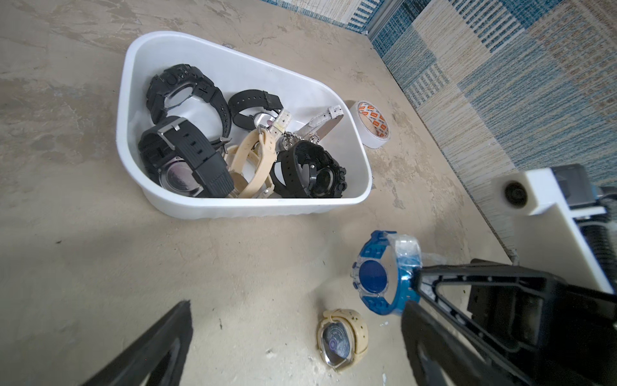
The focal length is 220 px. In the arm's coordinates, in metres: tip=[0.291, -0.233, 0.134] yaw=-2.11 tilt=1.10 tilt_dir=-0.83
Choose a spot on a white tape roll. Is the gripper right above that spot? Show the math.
White tape roll: pixel (373, 138)
Spot straight below the gripper: (231, 320)
Gap right in the picture: about 0.206 m
Gap up in the picture: about 0.267 m
Picture right, in the arm's axes = (cos(yaw), sin(yaw)) = (cos(-2.11), sin(-2.11)) = (-0.513, -0.858)
Picture up, in the arm's axes = (-sin(yaw), cos(yaw)) = (0.858, -0.513)
Move = gap right * picture right + gap up * picture up = 0.206 * (-0.513, -0.858) + 0.267 * (0.858, -0.513) = (0.123, -0.314) m
New position = tip + move = (0.291, -0.233) + (0.123, -0.314) = (0.414, -0.547) m
Length of the move = sqrt(0.123^2 + (-0.314)^2) = 0.337 m
Lined up (within 0.02 m)? 0.337 >= 0.02, so no
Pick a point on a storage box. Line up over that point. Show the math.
Storage box: pixel (164, 49)
Spot straight below the gripper: (231, 320)
Gap right in the picture: about -0.106 m
Gap up in the picture: about 0.192 m
Picture right, in the arm's axes = (cos(yaw), sin(yaw)) = (cos(-2.11), sin(-2.11)) = (-0.513, -0.858)
Picture up, in the arm's axes = (-sin(yaw), cos(yaw)) = (0.858, -0.513)
Move = gap right * picture right + gap up * picture up = -0.106 * (-0.513, -0.858) + 0.192 * (0.858, -0.513) = (0.219, -0.008) m
New position = tip + move = (0.291, -0.233) + (0.219, -0.008) = (0.510, -0.241) m
Length of the move = sqrt(0.219^2 + (-0.008)^2) = 0.219 m
Lined up before moving (within 0.02 m)? 0.219 >= 0.02, so no
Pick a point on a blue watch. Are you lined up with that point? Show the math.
Blue watch: pixel (369, 275)
Spot straight below the gripper: (231, 320)
Gap right in the picture: about 0.096 m
Gap up in the picture: about 0.031 m
Picture right, in the arm's axes = (cos(yaw), sin(yaw)) = (cos(-2.11), sin(-2.11)) = (-0.513, -0.858)
Picture up, in the arm's axes = (-sin(yaw), cos(yaw)) = (0.858, -0.513)
Move = gap right * picture right + gap up * picture up = 0.096 * (-0.513, -0.858) + 0.031 * (0.858, -0.513) = (-0.023, -0.098) m
New position = tip + move = (0.291, -0.233) + (-0.023, -0.098) = (0.268, -0.331) m
Length of the move = sqrt((-0.023)^2 + (-0.098)^2) = 0.101 m
Lined up (within 0.02 m)? 0.101 >= 0.02, so no
